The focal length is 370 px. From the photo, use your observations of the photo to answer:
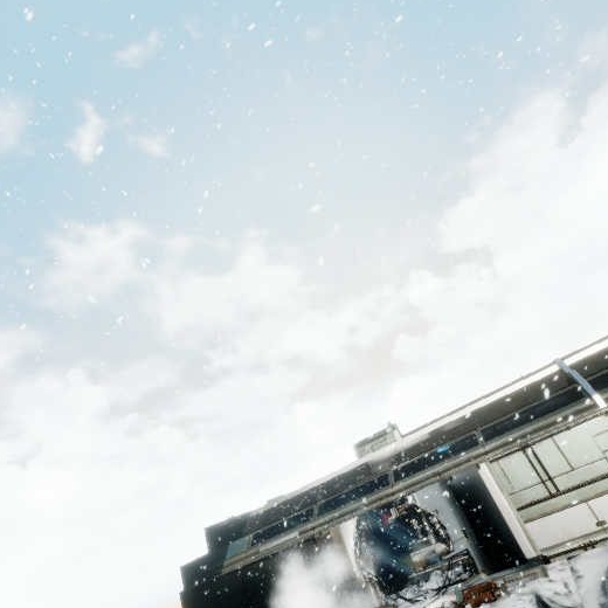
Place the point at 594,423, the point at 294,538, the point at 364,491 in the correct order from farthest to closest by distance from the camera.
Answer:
1. the point at 364,491
2. the point at 294,538
3. the point at 594,423

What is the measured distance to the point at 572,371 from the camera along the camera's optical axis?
478 inches

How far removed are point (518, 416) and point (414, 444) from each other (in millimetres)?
7733

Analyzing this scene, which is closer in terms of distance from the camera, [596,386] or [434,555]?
[596,386]

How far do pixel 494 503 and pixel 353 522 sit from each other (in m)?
4.60

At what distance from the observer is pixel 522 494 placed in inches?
440

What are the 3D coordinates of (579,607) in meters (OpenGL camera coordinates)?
(6.32, -6.95, -8.53)

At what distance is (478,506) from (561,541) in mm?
2208

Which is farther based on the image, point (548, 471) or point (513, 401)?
point (513, 401)

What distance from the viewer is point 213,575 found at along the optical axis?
16439 mm

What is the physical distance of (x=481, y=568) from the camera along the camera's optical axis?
11.2 m

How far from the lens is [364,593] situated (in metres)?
13.0

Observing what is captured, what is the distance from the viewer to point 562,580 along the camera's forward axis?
376 inches

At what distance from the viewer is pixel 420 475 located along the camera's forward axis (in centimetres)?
1333

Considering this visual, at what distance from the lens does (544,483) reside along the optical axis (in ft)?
35.9

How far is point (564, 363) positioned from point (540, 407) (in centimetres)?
693

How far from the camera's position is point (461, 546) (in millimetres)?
11441

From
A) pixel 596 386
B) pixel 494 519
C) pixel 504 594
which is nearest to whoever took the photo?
pixel 504 594

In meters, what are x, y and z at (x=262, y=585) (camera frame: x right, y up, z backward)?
(-1.56, -10.91, -14.85)

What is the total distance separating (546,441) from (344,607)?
29.6ft

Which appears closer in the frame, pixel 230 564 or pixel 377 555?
pixel 230 564

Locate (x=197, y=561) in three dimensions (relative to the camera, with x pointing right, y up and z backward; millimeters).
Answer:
(-4918, -12015, -17909)

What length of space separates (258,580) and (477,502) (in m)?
9.09
